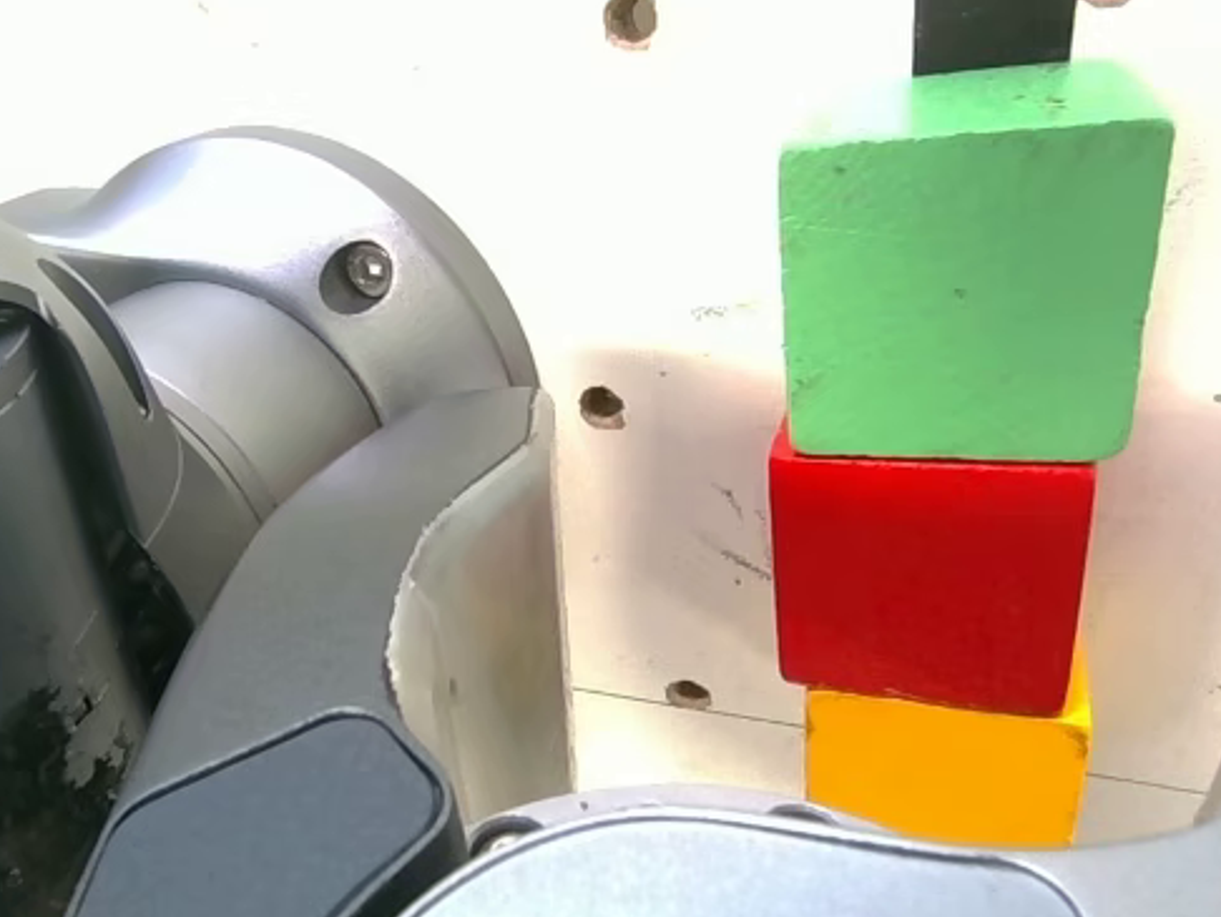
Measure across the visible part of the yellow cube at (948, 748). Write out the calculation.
Physical size ≈ 4.0 cm
Edges: (807, 748), (1089, 748)
Size in pixels = 1089 − 807 = 282 px
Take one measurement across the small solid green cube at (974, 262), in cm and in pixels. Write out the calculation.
Physical size ≈ 4.0 cm
Edges: (782, 262), (1154, 262)
Size in pixels = 1154 − 782 = 372 px
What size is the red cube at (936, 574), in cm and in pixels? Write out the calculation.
Physical size ≈ 3.9 cm
Edges: (775, 554), (1081, 593)
Size in pixels = √((1081 − 775)² + (593 − 554)²) = 308 px
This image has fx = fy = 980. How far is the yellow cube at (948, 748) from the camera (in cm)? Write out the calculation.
Distance = focal length × physical size ÷ size in pixels = 980 × 4.0 ÷ 282 = 13.9 cm
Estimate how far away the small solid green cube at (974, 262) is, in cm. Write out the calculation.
Distance = focal length × physical size ÷ size in pixels = 980 × 4.0 ÷ 372 = 10.5 cm
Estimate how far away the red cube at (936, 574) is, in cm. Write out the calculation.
Distance = focal length × physical size ÷ size in pixels = 980 × 3.9 ÷ 308 = 12.4 cm
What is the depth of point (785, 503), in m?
0.134
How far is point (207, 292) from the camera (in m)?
0.166
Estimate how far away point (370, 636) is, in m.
0.081
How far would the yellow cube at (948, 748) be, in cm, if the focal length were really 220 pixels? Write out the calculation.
Distance = focal length × physical size ÷ size in pixels = 220 × 4.0 ÷ 282 = 3.1 cm
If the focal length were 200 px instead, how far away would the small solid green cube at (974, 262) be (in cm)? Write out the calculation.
Distance = focal length × physical size ÷ size in pixels = 200 × 4.0 ÷ 372 = 2.2 cm
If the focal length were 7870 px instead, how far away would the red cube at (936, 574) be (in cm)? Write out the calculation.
Distance = focal length × physical size ÷ size in pixels = 7870 × 3.9 ÷ 308 = 99.7 cm
